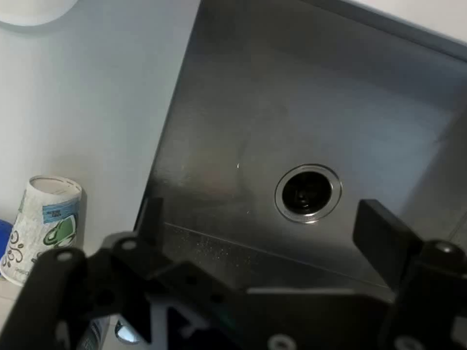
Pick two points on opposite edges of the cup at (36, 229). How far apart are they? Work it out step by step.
Actual size: about 7.3 cm
Edges: (14, 222), (76, 243)
Size in pixels = sqrt((76 - 14)^2 + (243 - 222)^2) = 65 px
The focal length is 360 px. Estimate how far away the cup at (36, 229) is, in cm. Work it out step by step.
Distance from the camera = focal length * actual size / size in pixels = 360 * 7.3 / 65 = 40.4 cm
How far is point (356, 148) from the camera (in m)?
0.49
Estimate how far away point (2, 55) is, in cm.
39.3
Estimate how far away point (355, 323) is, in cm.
8.6
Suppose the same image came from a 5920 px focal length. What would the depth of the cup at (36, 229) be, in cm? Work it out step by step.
Distance from the camera = focal length * actual size / size in pixels = 5920 * 7.3 / 65 = 664.9 cm
